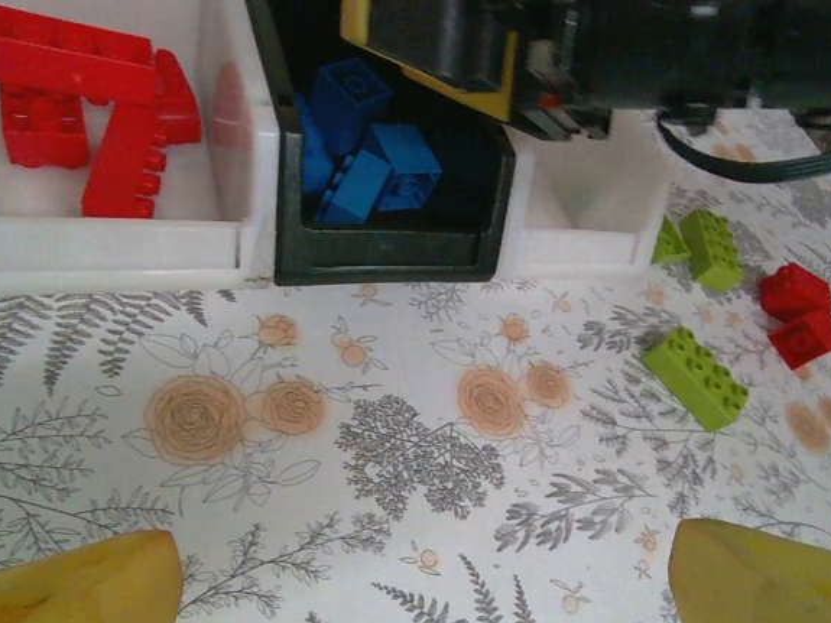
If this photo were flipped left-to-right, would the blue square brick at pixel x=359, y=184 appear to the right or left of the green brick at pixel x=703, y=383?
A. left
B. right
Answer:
B
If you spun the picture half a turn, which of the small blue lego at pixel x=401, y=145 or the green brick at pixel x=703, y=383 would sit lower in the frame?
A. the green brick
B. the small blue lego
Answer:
B
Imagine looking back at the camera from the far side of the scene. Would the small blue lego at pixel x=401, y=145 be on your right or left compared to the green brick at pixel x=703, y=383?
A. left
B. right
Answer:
B
